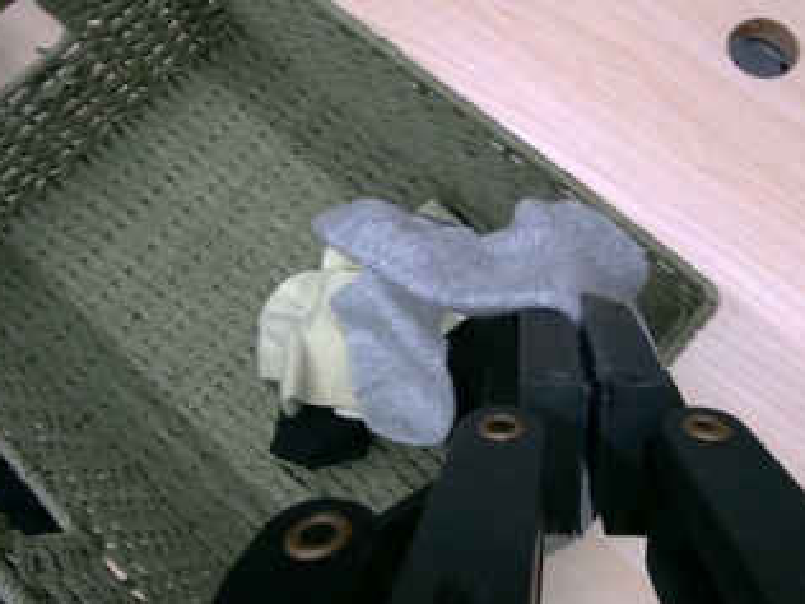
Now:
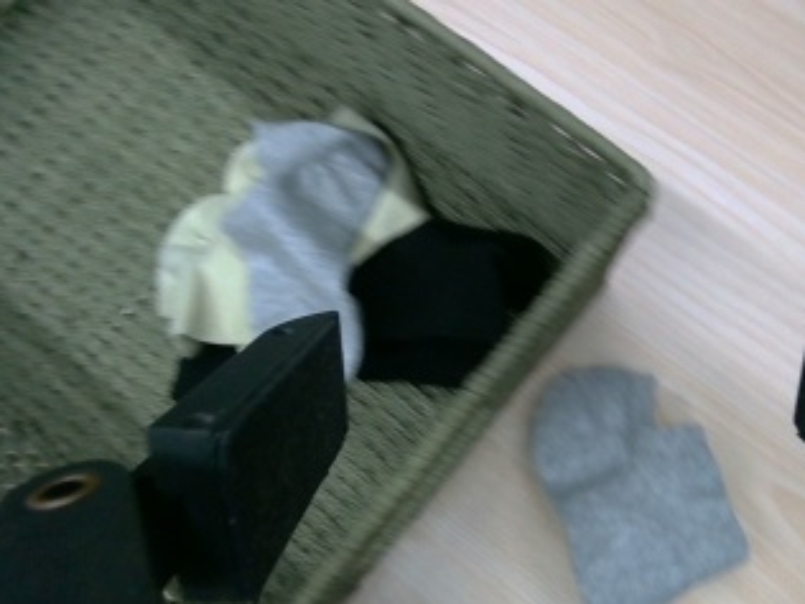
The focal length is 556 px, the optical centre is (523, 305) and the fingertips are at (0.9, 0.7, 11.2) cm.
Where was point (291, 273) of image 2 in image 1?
[391, 348]
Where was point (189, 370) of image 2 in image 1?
[289, 427]
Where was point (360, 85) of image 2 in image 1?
[441, 179]
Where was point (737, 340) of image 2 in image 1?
[769, 413]
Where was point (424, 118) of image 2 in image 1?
[503, 214]
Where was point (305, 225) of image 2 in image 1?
[407, 308]
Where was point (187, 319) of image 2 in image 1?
[294, 383]
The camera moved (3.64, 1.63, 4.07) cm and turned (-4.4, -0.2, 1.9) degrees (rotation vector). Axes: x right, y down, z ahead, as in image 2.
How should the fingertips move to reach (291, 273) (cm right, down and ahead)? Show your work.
In image 1: (391, 348)
Lens distortion: small
With the camera's turn undone = (391, 348) rotated by (4.4, 0.2, -1.9) degrees = (394, 310)
Parallax in x = 394 - 291 = 103 px
Pixels from centre = 394 - 523 = -129 px
Depth = (focal length * move right - pixels from centre * move ahead) / parallax = (556 * 3.64 - (-129) * 4.07) / 103 = (2023.84 - (-525.03)) / 103 = 2548.87 / 103 = 24.7 cm
Right of the camera = (x - centre x) * depth / focal length = (291 - 523) * 24.7 / 556 = -10.3 cm
Down from the camera = (y - centre y) * depth / focal length = (273 - 305) * 24.7 / 556 = -1.4 cm
From the fingertips = (right, down, depth) - fingertips = (-10.3, -1.4, 24.7) - (0.9, 0.7, 11.2) = (-11.2, -2.1, 13.5) cm
Between the fingers? no
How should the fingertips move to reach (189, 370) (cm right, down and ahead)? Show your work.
In image 1: (289, 427)
Lens distortion: small
With the camera's turn undone = (289, 427) rotated by (4.4, 0.2, -1.9) degrees = (298, 390)
Parallax in x = 298 - 189 = 109 px
Pixels from centre = 298 - 523 = -225 px
Depth = (focal length * move right - pixels from centre * move ahead) / parallax = (556 * 3.64 - (-225) * 4.07) / 109 = (2023.84 - (-915.75)) / 109 = 2939.59 / 109 = 27.0 cm
Right of the camera ~ -16.4 cm
Down from the camera ~ 3.2 cm
From the fingertips = (right, down, depth) - fingertips = (-16.4, 3.2, 27.0) - (0.9, 0.7, 11.2) = (-17.3, 2.5, 15.8) cm
Between the fingers? no
